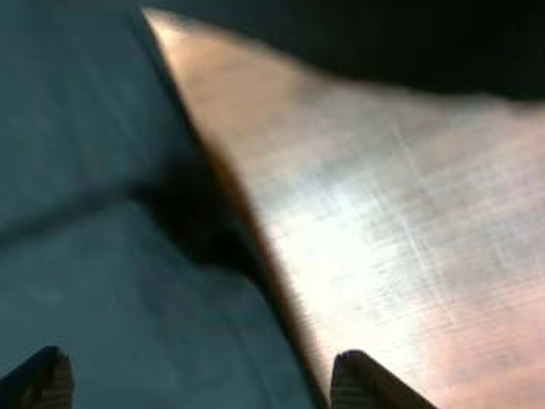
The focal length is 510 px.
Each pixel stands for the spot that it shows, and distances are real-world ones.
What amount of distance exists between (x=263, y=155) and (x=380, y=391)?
2.94 inches

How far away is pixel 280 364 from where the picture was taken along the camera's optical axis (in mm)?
180

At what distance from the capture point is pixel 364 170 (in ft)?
0.453

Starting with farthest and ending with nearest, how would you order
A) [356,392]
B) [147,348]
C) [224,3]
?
1. [147,348]
2. [224,3]
3. [356,392]

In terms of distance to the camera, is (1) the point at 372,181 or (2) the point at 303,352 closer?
(1) the point at 372,181

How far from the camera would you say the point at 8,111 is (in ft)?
0.441

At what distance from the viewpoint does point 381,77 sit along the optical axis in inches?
4.86

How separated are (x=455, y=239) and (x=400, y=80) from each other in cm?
5.0

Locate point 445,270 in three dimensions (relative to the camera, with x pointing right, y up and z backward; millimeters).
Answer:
(49, -19, -154)

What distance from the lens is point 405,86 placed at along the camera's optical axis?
125 mm

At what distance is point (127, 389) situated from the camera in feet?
0.646

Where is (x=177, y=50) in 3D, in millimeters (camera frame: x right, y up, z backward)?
(-24, 38, -123)

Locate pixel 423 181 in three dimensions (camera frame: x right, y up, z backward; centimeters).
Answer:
(3.9, 0.6, -13.9)

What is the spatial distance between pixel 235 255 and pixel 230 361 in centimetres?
4.8

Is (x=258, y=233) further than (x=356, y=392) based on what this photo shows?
Yes

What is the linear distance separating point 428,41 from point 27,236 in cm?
13.2

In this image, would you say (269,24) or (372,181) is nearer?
(269,24)

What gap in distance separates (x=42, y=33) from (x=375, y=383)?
0.111 meters

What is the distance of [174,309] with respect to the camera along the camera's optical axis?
0.564 ft

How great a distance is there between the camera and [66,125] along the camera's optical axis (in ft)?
0.446

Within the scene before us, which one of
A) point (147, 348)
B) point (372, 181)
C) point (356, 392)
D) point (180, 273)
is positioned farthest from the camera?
point (147, 348)

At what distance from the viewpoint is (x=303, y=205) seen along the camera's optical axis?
14.5cm
